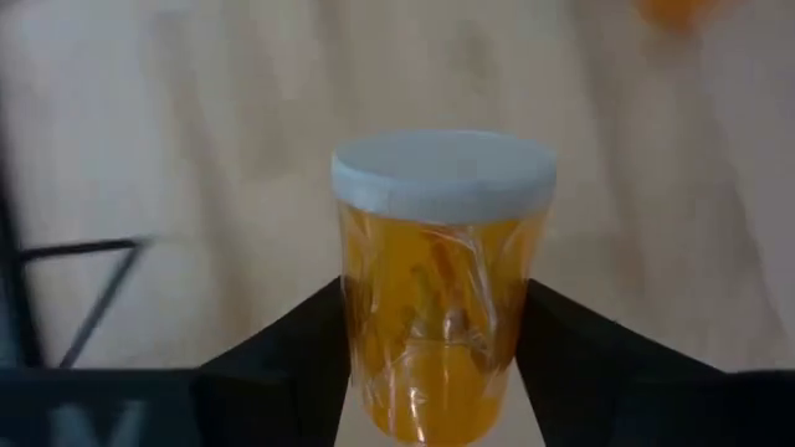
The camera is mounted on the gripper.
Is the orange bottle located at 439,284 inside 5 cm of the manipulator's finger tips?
Yep.

